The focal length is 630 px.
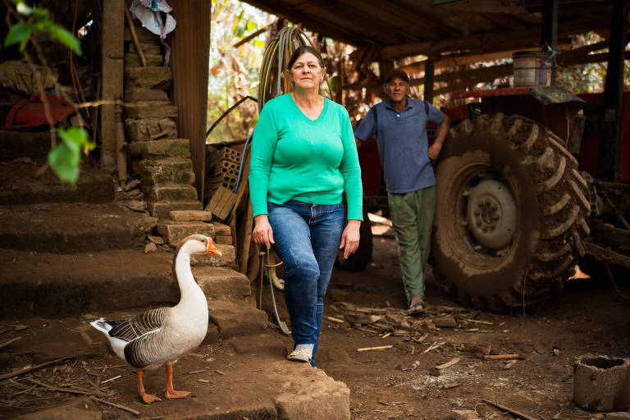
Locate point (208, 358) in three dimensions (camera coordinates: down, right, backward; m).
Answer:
(0.80, -0.57, -3.39)

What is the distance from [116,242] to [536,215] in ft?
10.1

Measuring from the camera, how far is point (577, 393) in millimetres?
3377

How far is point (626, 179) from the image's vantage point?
510 cm

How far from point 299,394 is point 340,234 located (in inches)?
38.6

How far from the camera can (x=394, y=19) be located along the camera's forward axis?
25.4ft

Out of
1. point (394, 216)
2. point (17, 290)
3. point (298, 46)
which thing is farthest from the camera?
point (394, 216)

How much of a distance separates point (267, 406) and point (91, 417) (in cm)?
73

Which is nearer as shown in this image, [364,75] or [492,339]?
[492,339]

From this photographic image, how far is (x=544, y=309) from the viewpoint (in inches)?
205

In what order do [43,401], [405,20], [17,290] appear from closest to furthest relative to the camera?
[43,401] → [17,290] → [405,20]

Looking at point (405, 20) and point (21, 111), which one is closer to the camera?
point (21, 111)

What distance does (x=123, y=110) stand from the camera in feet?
17.1

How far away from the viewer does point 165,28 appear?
5.13 metres

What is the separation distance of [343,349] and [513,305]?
148 centimetres

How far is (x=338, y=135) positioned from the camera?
344cm

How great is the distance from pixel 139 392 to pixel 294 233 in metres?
1.07

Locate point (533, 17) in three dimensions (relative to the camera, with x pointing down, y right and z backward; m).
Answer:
(-2.15, 2.45, -7.05)

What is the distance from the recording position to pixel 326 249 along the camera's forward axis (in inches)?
137

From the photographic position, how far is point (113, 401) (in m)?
2.77

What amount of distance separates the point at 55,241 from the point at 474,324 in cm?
322

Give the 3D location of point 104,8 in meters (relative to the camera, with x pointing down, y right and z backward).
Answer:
(-1.59, -1.67, -4.98)

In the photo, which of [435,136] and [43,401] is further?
[435,136]
